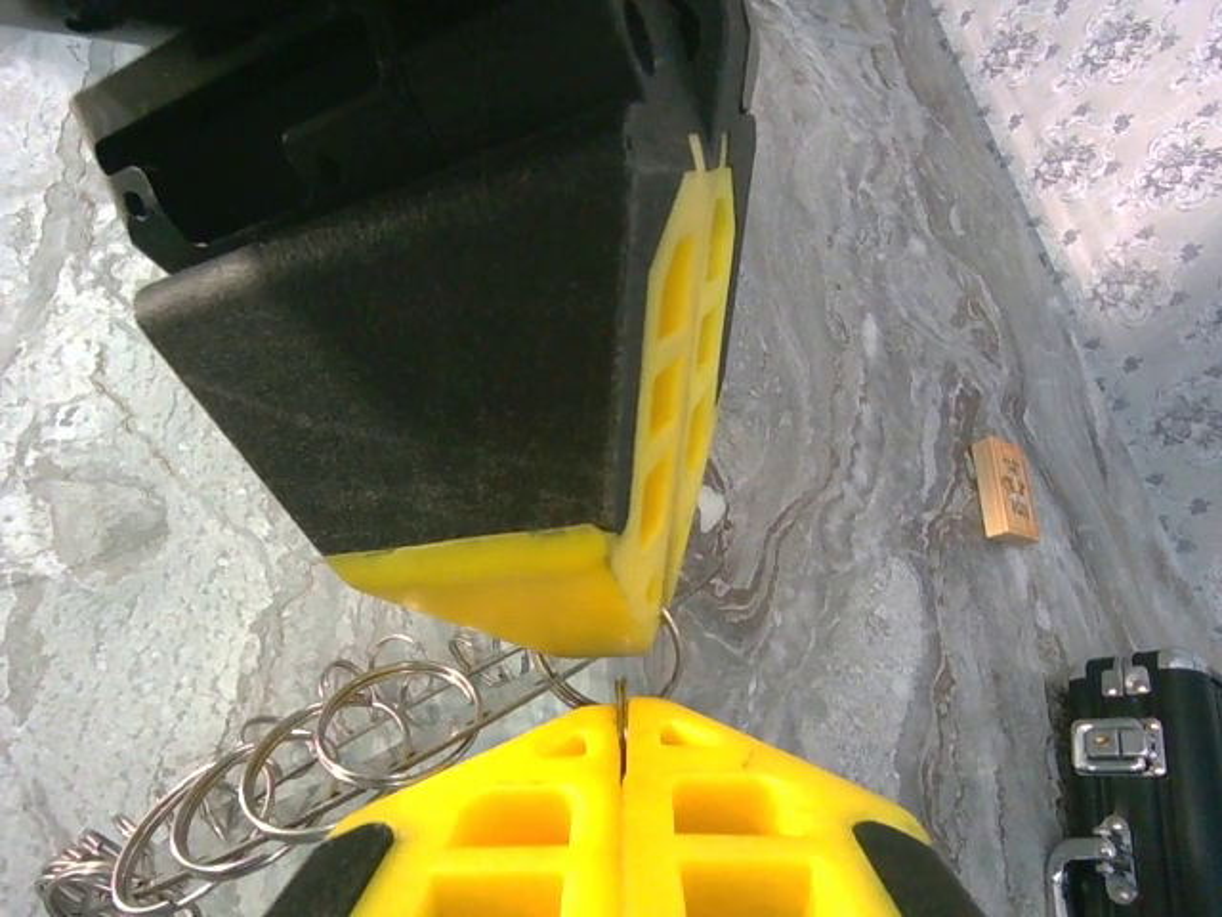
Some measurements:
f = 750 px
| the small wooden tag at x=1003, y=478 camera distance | 42.6 centimeters. |
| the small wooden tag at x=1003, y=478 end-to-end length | 6.1 centimeters. |
